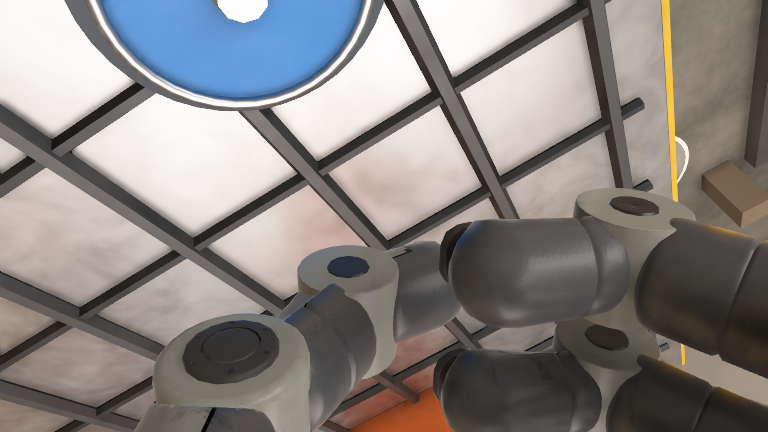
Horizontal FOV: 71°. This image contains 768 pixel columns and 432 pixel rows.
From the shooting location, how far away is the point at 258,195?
467 millimetres

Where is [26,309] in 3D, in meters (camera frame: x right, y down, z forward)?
(-0.319, 0.084, 0.481)

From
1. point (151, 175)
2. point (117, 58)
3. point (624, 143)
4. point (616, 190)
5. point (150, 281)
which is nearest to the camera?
point (616, 190)

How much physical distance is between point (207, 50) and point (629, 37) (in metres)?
0.351

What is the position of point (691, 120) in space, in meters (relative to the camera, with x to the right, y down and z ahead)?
(1.042, -0.323, 1.823)

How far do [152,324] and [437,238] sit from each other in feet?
1.013

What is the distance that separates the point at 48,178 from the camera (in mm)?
394

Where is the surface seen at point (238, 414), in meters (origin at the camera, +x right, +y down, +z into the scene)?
(-0.024, 0.033, 0.088)

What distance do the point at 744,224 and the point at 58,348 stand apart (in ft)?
7.290

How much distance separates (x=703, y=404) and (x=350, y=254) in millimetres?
84

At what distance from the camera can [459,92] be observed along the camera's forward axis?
0.438 metres

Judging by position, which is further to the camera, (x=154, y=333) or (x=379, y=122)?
(x=154, y=333)

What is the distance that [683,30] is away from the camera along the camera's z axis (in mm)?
1519

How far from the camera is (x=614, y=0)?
432mm

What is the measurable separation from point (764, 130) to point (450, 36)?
77.36 inches

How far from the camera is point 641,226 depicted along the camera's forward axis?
95 mm

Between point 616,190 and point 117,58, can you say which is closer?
point 616,190

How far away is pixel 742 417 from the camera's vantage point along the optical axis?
0.312 feet

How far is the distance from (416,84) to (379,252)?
312mm

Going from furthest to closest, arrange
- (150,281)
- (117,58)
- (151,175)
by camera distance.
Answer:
(150,281) → (151,175) → (117,58)

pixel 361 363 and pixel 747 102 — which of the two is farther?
pixel 747 102

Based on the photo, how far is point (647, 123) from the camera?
1.818ft

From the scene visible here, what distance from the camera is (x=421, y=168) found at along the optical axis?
50.3 centimetres
